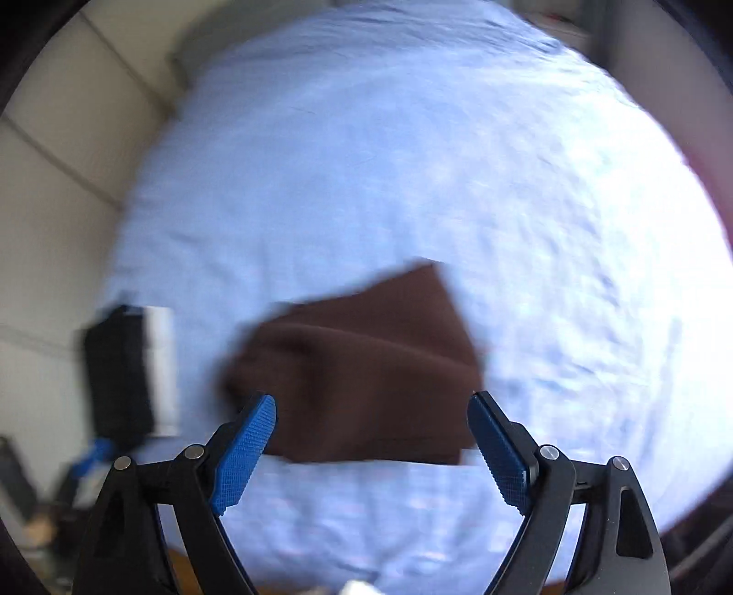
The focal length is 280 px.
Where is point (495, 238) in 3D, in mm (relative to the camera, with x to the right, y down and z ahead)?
(170, -101, 341)

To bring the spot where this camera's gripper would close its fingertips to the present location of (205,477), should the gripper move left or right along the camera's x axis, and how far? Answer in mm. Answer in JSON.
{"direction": "left", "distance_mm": 49}

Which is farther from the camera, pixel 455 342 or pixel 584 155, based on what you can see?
pixel 584 155

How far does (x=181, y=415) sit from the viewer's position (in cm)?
39.6

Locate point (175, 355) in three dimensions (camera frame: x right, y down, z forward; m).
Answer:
(-0.355, 0.076, 0.425)

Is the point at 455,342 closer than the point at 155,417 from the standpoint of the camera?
Yes

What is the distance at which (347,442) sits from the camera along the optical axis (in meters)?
0.274

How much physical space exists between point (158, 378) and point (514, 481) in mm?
533

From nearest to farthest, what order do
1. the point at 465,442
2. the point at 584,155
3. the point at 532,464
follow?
the point at 532,464 → the point at 465,442 → the point at 584,155

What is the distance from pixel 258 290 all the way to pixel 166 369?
0.250m

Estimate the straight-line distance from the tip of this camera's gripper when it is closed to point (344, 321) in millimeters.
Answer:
198

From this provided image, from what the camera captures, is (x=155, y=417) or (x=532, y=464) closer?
(x=532, y=464)

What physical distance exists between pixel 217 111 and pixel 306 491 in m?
1.091

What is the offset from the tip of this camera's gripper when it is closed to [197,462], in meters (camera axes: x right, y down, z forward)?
(-0.052, 0.008, -0.065)

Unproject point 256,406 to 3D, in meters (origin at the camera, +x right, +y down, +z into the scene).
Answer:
(-0.043, 0.035, 0.098)

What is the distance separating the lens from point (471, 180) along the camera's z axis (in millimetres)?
370

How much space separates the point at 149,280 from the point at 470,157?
2.302ft

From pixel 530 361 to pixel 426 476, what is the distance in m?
0.187

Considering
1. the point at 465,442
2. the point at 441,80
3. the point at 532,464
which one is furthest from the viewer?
the point at 441,80

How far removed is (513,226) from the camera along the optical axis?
339mm

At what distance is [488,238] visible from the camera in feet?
1.127

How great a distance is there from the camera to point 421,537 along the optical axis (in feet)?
0.905

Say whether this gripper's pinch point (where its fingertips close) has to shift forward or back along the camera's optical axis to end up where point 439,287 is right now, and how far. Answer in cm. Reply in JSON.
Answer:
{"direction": "forward", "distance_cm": 18.6}

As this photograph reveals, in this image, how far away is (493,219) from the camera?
34.8cm

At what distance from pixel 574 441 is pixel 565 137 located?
515 millimetres

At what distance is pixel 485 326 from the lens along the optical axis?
1.047ft

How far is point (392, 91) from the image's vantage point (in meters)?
0.466
